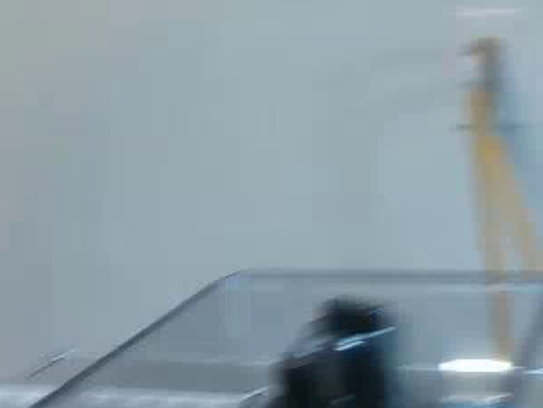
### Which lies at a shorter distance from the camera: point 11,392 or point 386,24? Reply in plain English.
Point 11,392.

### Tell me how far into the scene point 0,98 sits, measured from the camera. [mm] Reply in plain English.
Around 1120 mm.

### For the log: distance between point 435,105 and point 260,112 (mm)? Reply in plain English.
About 169 mm, straight-line.

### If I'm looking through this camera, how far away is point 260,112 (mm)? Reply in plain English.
1077 mm from the camera.

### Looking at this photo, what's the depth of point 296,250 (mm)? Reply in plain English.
Its depth is about 1109 mm.

